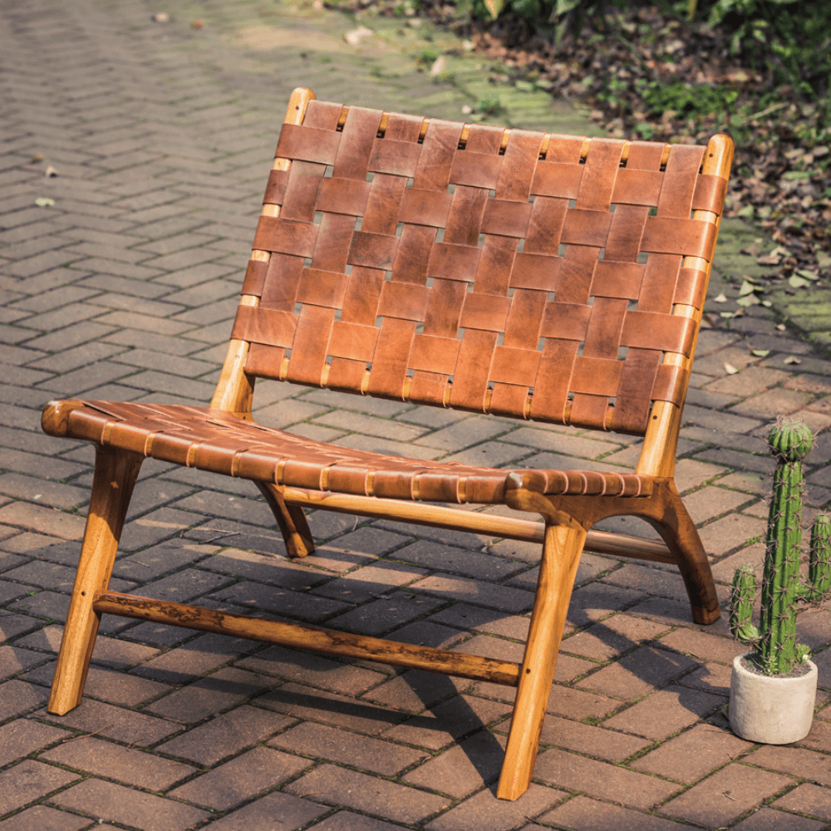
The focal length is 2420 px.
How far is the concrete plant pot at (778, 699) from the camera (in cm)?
477.7
